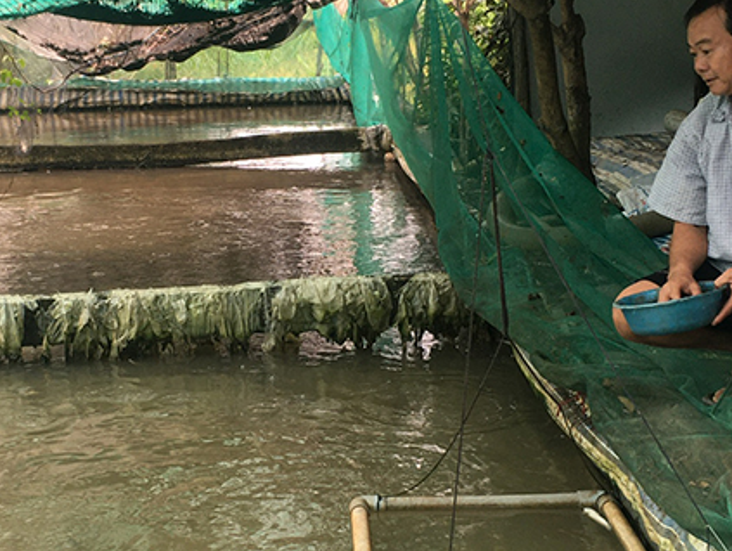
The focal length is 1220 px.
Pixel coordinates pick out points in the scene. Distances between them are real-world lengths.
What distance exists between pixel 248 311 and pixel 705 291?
2.15 metres

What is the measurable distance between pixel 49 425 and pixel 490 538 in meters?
1.68

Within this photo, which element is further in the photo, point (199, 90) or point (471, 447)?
point (199, 90)

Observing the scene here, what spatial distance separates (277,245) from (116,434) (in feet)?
9.47

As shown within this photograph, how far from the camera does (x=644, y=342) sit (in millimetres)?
3032

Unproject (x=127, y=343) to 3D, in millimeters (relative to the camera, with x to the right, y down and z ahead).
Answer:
(-932, 267, 4694)

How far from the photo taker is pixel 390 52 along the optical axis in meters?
6.01

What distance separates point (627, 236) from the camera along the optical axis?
3687 millimetres

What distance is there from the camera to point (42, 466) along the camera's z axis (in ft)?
12.0

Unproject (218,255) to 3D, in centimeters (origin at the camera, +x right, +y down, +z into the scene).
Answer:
(-79, -10, 646)

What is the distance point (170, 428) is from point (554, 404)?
4.12 feet

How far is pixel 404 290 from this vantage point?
4688mm

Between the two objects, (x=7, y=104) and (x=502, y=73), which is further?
(x=7, y=104)

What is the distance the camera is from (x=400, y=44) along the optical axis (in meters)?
5.61

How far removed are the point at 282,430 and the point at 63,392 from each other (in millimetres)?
937

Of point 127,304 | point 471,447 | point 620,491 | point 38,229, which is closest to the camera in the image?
point 620,491

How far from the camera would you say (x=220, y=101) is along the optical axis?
605 inches

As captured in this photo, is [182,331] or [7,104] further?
[7,104]

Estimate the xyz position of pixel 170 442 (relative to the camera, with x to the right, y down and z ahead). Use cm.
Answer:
(-63, 54, 386)

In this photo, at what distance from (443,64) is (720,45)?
194 centimetres

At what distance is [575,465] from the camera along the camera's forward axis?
3627mm

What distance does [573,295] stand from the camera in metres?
3.59

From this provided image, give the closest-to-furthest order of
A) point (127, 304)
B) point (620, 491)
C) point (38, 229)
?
1. point (620, 491)
2. point (127, 304)
3. point (38, 229)
